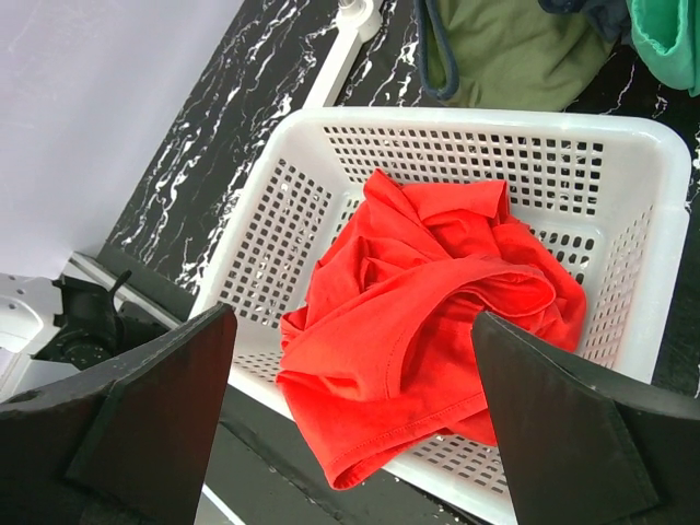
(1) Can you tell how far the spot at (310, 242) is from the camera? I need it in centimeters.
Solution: 47.1
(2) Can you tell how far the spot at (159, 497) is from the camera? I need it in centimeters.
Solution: 9.5
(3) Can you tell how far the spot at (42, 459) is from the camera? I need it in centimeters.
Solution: 6.0
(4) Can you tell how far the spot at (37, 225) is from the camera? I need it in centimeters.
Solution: 67.8
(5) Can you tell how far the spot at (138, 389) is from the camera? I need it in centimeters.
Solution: 8.6
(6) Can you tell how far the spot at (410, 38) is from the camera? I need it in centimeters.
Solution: 53.8
